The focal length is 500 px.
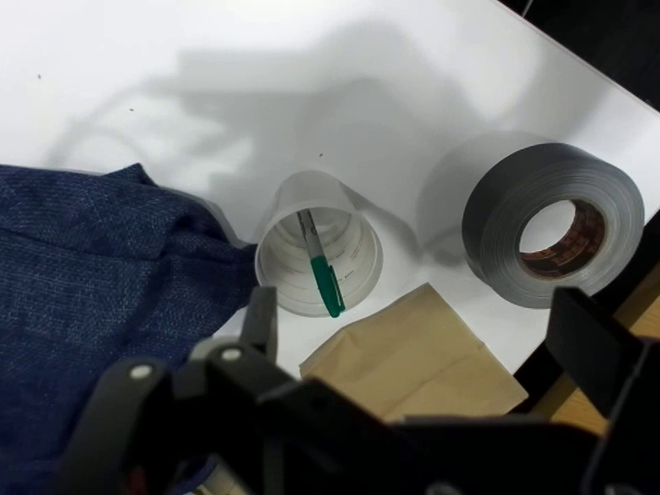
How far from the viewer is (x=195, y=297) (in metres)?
0.44

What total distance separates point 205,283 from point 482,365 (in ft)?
1.05

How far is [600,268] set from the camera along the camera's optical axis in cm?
47.3

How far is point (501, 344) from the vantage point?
1.839ft

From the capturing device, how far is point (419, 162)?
44.9 centimetres

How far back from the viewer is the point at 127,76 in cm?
39.3

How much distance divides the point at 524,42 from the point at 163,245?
0.34 meters

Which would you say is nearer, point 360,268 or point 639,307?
point 360,268

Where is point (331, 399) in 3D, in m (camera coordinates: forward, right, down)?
(0.093, 0.000, 0.028)

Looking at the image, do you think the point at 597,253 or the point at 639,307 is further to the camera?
the point at 639,307

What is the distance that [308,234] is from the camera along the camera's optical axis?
0.41 m

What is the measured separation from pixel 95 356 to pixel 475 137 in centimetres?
37.4

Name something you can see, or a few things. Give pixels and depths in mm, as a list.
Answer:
- cup (313, 189): 379 mm
- pen (327, 282): 388 mm
- grey tape roll (491, 227): 434 mm

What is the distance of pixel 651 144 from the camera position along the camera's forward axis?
46.3 centimetres

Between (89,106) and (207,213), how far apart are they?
0.410 ft

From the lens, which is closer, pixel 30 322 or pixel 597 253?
pixel 30 322

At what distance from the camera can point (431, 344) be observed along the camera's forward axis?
53.7 centimetres

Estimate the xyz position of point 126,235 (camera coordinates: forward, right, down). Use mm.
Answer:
(404, -164, -10)
